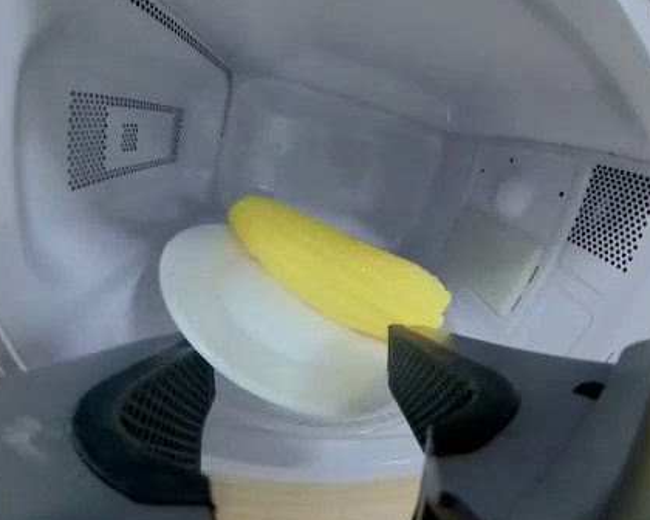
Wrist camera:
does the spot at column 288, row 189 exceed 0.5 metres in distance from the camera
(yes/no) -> no
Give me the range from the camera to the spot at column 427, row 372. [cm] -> 7.5 centimetres
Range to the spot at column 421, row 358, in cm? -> 7.8 centimetres
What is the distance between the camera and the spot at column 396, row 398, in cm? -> 9.5 centimetres
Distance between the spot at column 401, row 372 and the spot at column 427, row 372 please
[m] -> 0.018 metres
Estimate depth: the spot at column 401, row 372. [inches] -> 3.6 inches
